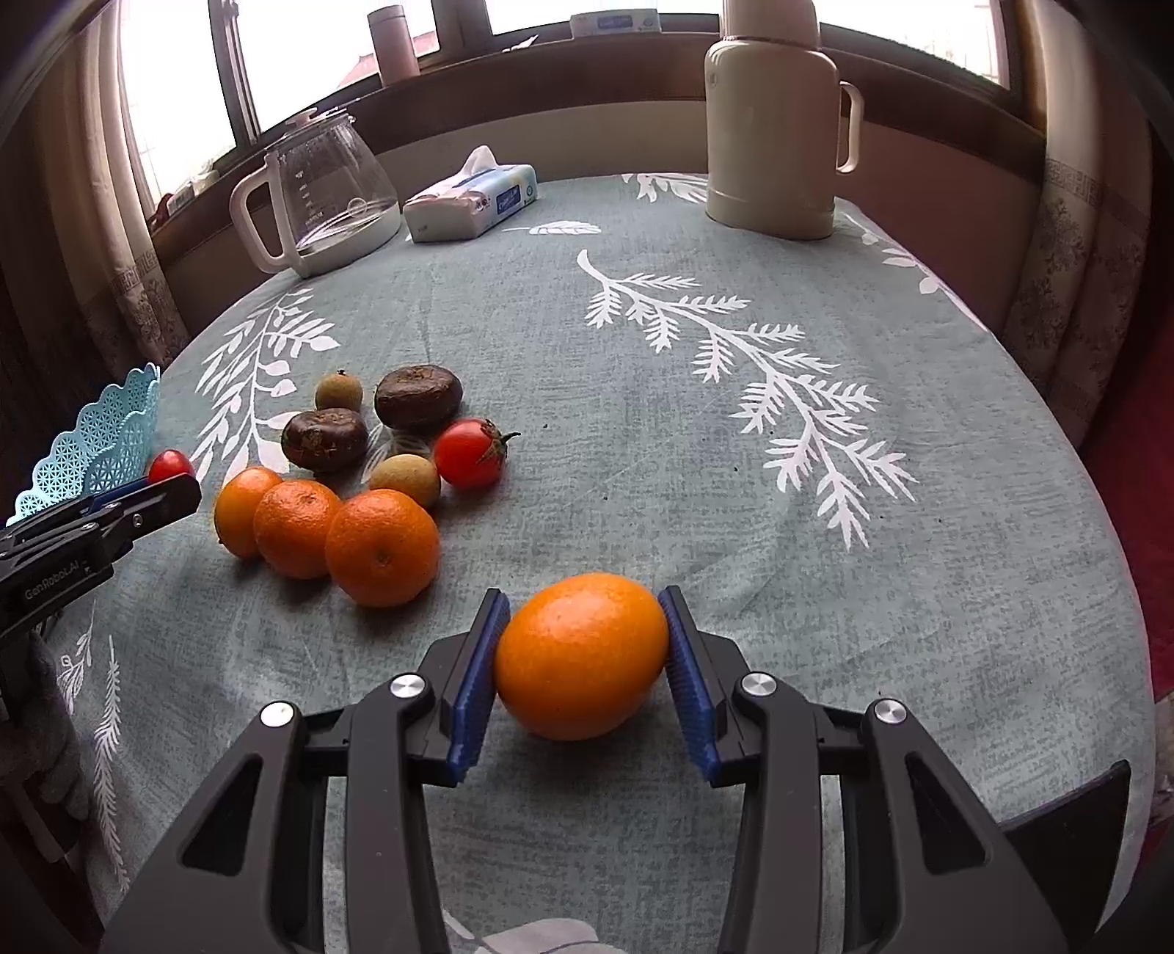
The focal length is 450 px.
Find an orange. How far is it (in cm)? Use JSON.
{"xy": [582, 654], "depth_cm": 8.8}
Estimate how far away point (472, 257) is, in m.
0.331
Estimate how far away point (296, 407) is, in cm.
24.2
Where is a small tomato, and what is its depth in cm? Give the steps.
Location: (469, 453)
Endpoints: (454, 488), (485, 420)
Span in pixels = √((485 - 454)² + (488 - 420)²) = 75 px
Real span ≈ 2.9 cm
Distance from the camera = focal length × real span / span in pixels = 450 × 2.9 / 75 = 17.4 cm
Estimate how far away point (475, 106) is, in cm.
48.9
